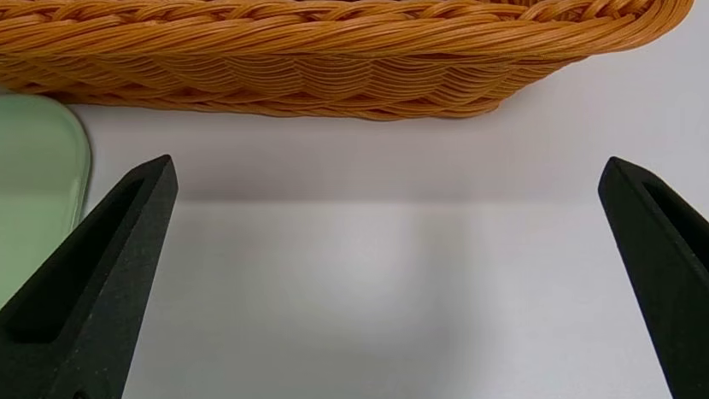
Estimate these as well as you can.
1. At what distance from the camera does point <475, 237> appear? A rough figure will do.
roughly 0.23 meters
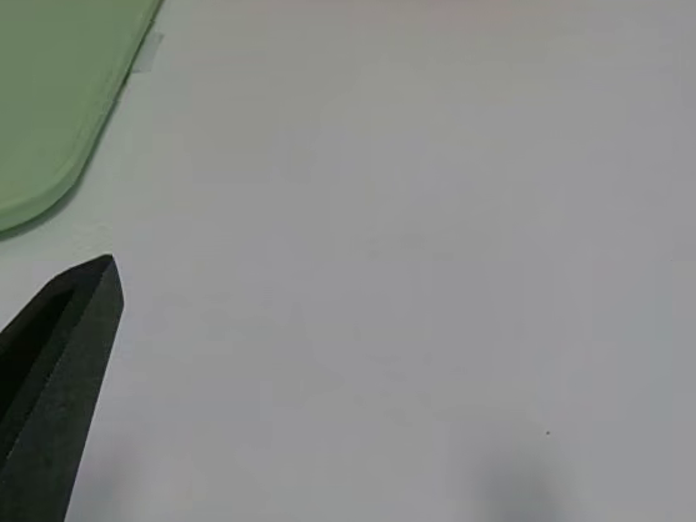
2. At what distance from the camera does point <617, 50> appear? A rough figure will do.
roughly 0.35 meters
